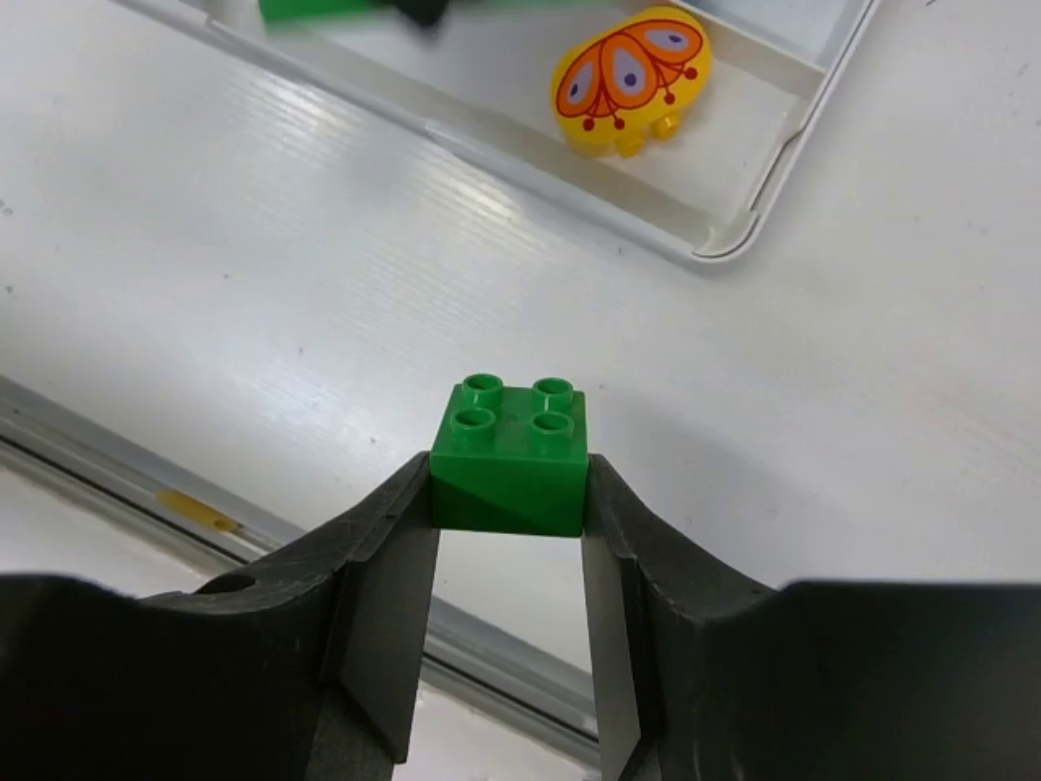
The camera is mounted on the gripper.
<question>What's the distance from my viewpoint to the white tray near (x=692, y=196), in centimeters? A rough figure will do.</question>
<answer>28 centimeters</answer>
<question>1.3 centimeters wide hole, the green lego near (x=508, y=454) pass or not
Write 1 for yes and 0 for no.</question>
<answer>0</answer>
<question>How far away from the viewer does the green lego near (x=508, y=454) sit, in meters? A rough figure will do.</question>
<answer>0.13 meters</answer>
